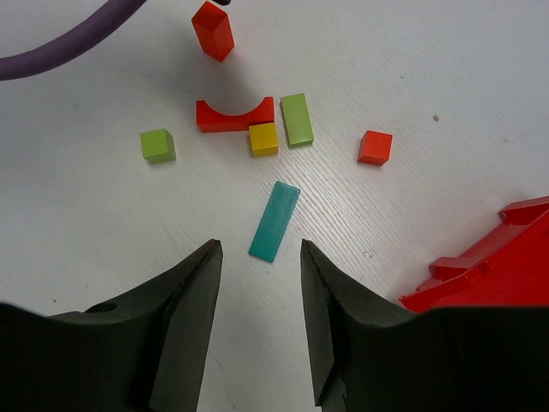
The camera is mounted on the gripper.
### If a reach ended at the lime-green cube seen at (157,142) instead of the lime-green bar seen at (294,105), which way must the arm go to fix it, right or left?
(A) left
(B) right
B

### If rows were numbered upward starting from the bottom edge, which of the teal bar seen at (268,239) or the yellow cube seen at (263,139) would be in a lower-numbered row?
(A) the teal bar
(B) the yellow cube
A

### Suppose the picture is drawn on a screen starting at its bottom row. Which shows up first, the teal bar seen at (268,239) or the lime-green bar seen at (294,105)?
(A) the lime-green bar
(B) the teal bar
B

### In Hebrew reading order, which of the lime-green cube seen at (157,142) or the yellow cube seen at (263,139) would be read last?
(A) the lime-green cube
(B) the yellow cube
A

